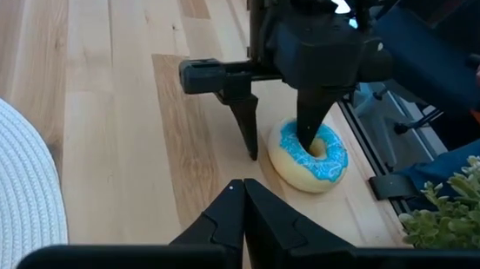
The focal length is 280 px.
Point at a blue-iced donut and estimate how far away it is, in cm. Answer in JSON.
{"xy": [313, 172], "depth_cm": 26.4}
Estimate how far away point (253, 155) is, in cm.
28.1
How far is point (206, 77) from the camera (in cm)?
22.4
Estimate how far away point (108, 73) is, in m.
0.291
